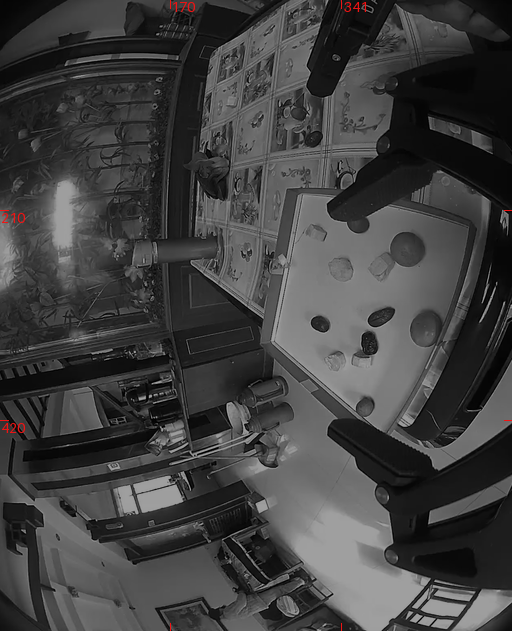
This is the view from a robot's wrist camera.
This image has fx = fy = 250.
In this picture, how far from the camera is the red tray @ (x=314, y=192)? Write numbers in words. thirty-one centimetres
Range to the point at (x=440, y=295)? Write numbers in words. nineteen centimetres
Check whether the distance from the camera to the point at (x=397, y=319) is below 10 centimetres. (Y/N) N
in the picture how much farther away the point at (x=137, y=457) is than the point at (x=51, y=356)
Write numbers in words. forty-seven centimetres
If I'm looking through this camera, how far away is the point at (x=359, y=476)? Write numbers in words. one hundred twenty-three centimetres
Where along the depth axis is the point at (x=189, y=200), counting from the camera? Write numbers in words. one hundred thirty centimetres
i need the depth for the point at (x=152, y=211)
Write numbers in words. one hundred thirty centimetres
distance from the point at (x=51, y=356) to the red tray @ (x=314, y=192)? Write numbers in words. one hundred sixty-five centimetres
